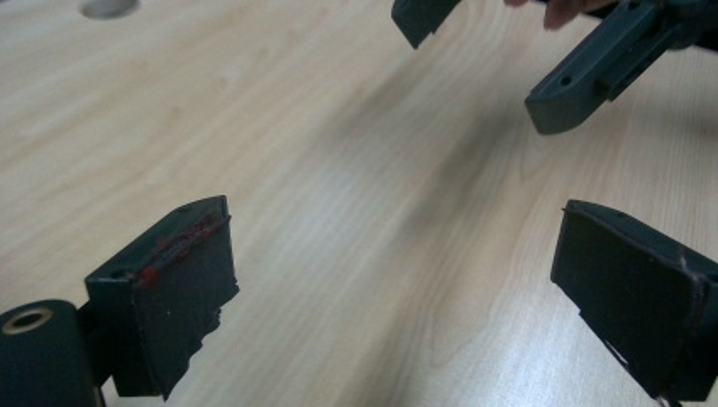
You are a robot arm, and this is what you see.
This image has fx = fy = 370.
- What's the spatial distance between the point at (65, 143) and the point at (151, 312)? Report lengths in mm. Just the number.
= 234
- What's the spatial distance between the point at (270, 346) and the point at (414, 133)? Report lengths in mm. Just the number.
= 160
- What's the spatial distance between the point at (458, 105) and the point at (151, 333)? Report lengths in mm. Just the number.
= 251
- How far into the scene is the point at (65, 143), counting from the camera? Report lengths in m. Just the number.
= 0.233
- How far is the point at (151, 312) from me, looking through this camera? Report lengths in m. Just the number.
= 0.064
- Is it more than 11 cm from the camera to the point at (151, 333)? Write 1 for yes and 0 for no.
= 0
